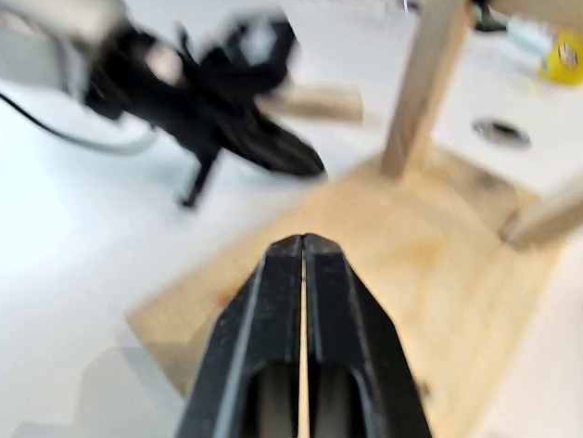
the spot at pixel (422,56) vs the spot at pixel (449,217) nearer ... spot at pixel (422,56)
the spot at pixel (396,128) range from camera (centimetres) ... 19
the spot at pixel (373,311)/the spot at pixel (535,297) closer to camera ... spot at pixel (373,311)
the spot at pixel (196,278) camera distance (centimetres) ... 15
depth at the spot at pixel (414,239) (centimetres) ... 18
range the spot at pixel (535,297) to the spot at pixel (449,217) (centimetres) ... 7
